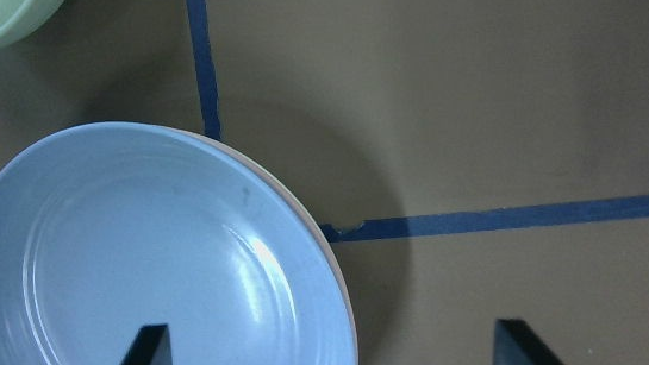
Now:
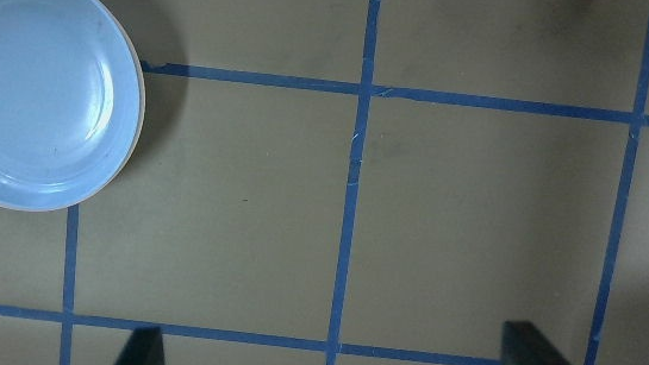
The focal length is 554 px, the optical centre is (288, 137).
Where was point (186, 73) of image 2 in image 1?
[403, 231]
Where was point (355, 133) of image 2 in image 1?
out of view
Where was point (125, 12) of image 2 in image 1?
[278, 151]
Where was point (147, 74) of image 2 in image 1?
[337, 247]
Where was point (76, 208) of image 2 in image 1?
out of view
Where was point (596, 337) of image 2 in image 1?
out of view
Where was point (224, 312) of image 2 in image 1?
out of view
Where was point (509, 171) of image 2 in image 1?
out of view
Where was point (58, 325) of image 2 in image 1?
out of view
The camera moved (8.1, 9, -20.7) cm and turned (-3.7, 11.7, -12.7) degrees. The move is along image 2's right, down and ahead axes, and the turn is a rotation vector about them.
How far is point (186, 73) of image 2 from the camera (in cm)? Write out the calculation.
Match in image 1: (403, 231)
Lens distortion: small
With the camera's turn undone = (403, 231) rotated by (3.7, -11.7, 12.7) degrees = (270, 203)
Parallax in y = 203 - 73 = 130 px
Pixels from centre = 203 - 137 = 66 px
Depth = (focal length · move down - pixels from centre · move ahead) / parallax = (554 · 9 - 66 · (-20.7)) / 130 = (4986 - (-1366.2)) / 130 = 6352.2 / 130 = 48.9 cm
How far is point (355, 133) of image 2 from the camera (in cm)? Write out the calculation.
Match in image 1: out of view, so can't triangulate
Depth ≈ 48.8 cm
